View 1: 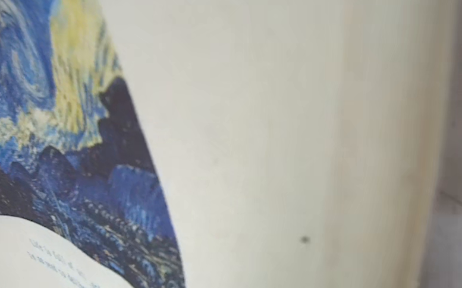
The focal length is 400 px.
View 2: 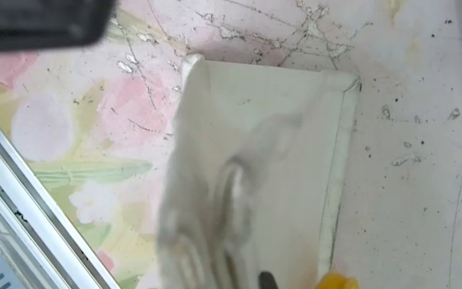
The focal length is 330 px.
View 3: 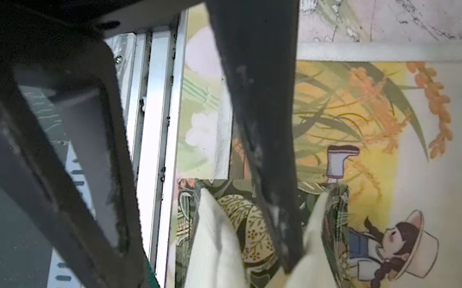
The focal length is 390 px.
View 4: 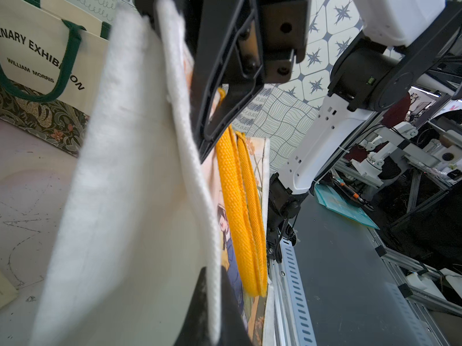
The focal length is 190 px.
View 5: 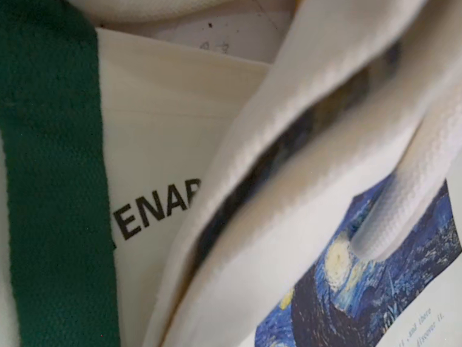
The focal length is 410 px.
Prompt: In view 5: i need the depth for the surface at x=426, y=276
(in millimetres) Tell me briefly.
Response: Looks like 279 millimeters.

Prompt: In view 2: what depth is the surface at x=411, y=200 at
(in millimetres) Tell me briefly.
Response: 281 millimeters.

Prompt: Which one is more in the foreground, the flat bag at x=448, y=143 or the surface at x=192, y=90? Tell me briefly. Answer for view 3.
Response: The flat bag at x=448, y=143 is the nearer one.

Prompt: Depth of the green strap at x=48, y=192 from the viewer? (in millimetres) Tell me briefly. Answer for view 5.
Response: 140 millimeters or so.

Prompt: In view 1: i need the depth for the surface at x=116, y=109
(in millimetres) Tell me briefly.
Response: Estimated at 109 millimeters.

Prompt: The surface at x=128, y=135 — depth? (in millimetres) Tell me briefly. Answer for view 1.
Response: Roughly 110 millimeters.

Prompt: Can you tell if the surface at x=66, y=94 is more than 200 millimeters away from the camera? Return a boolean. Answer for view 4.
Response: True

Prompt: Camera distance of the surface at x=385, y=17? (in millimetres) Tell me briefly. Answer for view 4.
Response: 240 millimeters.

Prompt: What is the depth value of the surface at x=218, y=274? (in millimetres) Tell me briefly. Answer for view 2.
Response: I'd estimate 73 millimeters.

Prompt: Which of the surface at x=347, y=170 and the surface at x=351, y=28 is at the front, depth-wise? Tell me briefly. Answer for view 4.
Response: The closer one is the surface at x=351, y=28.

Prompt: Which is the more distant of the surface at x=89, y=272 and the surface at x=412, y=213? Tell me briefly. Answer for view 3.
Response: The surface at x=412, y=213, I'd say.

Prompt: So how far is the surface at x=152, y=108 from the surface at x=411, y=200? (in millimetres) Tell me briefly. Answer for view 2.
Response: They're about 230 millimeters apart.

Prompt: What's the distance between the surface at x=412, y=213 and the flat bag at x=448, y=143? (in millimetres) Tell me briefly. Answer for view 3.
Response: 58 millimeters

